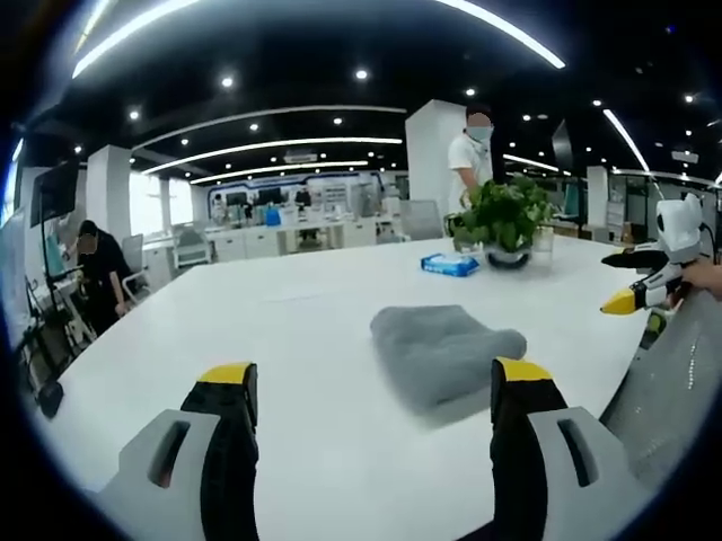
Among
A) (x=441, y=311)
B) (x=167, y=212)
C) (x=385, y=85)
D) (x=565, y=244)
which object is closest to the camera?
(x=441, y=311)

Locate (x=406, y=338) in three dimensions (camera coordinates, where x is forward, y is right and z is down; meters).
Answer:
(0.312, 0.050, 0.104)

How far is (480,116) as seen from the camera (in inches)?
59.61

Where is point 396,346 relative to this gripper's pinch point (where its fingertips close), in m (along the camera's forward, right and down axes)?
(0.178, 0.038, 0.061)

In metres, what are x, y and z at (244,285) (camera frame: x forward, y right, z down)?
(0.690, -0.402, 0.075)

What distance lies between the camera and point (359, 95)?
334.5 centimetres

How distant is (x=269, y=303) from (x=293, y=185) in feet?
20.151

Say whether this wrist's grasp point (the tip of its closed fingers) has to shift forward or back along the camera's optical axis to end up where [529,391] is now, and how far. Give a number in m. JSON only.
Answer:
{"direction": "back", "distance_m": 0.056}

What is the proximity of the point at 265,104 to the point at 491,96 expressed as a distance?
13.086 feet

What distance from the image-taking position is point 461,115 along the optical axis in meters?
3.449

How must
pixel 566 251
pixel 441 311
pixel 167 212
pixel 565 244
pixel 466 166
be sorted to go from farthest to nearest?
1. pixel 167 212
2. pixel 466 166
3. pixel 565 244
4. pixel 566 251
5. pixel 441 311

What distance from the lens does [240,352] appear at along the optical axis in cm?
33.9

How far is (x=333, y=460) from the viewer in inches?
6.45

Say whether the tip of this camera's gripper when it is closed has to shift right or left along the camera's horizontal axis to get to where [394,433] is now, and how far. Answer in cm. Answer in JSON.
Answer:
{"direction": "right", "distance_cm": 2.7}

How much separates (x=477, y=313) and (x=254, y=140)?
18.415 feet

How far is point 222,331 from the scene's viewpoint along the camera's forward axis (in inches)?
15.72

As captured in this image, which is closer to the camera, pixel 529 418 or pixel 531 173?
pixel 529 418

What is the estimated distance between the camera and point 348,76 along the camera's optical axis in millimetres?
2746

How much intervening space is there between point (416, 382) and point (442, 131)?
410.2 cm

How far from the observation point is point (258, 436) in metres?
0.181

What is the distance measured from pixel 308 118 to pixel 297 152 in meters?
1.688

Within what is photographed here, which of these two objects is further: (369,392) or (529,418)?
(369,392)

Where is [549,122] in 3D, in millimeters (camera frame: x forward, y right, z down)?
(3590, 4135, -3213)

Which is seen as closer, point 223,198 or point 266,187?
point 223,198

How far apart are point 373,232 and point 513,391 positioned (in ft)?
9.971

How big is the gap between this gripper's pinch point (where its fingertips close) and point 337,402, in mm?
170

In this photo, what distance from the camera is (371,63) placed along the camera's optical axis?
2489 mm
